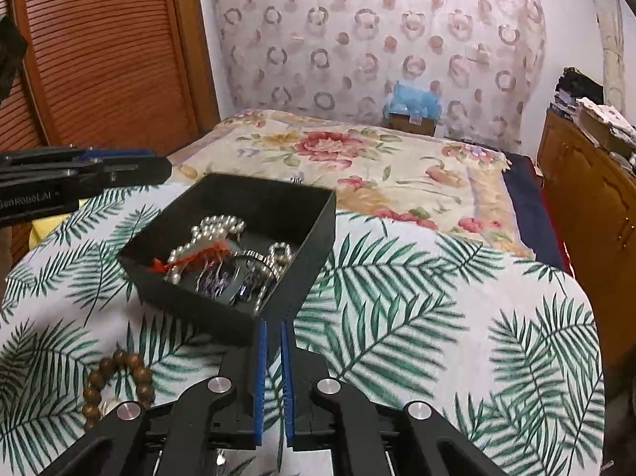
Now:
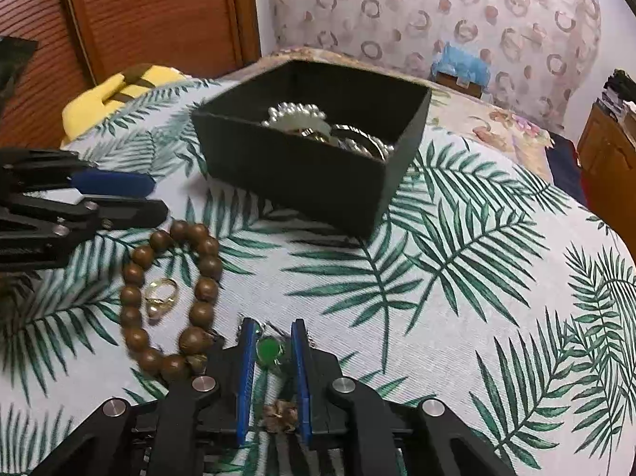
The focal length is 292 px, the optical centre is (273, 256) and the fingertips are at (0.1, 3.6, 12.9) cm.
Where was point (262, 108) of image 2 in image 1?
[188, 226]
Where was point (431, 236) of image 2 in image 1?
[331, 347]
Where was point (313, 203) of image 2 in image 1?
[219, 333]
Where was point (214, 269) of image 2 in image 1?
[147, 395]
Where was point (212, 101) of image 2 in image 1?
[143, 229]
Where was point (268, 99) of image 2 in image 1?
[194, 213]
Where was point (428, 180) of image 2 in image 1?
[337, 284]
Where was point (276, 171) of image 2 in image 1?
[186, 309]
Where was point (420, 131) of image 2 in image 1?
[323, 238]
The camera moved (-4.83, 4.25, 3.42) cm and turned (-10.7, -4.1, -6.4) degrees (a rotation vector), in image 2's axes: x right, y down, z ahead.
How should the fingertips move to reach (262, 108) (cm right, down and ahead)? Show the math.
Match in image 1: (188, 226)
Lens distortion: too large to triangulate
Depth by eye: about 21.8 cm
Right of the camera: about -0.9 cm
Down from the camera: about -12.2 cm
Offset = (right, down, depth) - fingertips = (-0.9, -12.2, 21.8) - (0.1, 3.6, 12.9) = (-1.0, -15.8, 8.9) cm
Between the fingers? no
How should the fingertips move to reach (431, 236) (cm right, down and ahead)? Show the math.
Match in image 1: (331, 347)
Lens distortion: too large to triangulate
Depth by eye: about 15.8 cm
Right of the camera: about 9.6 cm
Down from the camera: about -1.2 cm
Offset = (right, down, depth) - fingertips = (9.6, -1.2, 15.8) - (0.1, 3.6, 12.9) = (9.5, -4.8, 2.9) cm
Between the fingers? no
